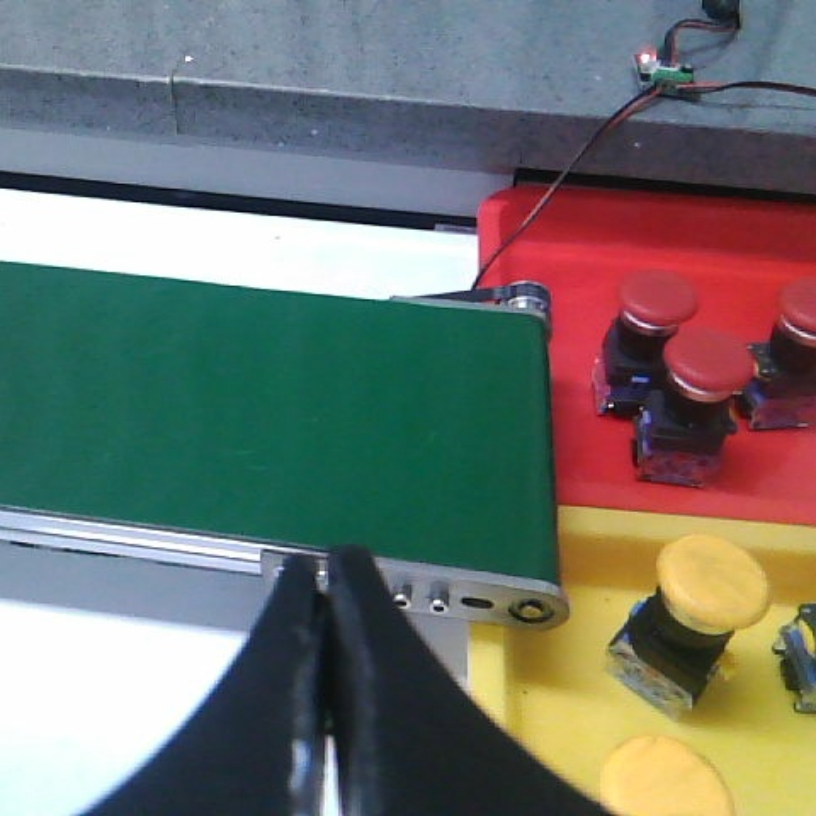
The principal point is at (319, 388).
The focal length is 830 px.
What are the camera-frame x, y, z coordinates of the red button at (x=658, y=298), in centimetres? The axes are x right, y down, z forward.
(16.3, -4.3, 40.4)
